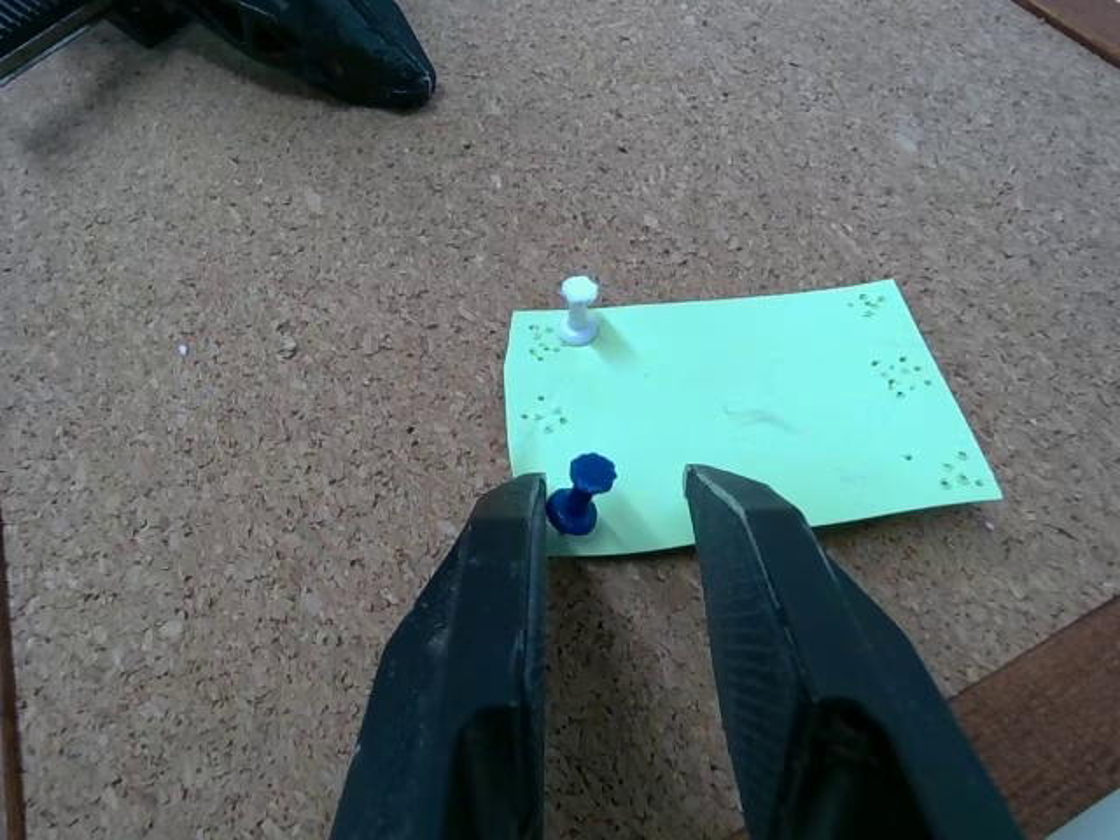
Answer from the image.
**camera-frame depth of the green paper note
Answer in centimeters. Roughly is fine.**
I'd say 12 centimeters.

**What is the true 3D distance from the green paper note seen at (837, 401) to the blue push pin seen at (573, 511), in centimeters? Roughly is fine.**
I'd say 5 centimeters.

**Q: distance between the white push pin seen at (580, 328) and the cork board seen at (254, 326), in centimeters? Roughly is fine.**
It comes to 6 centimeters.

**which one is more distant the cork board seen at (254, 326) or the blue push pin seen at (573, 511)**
The cork board is more distant.

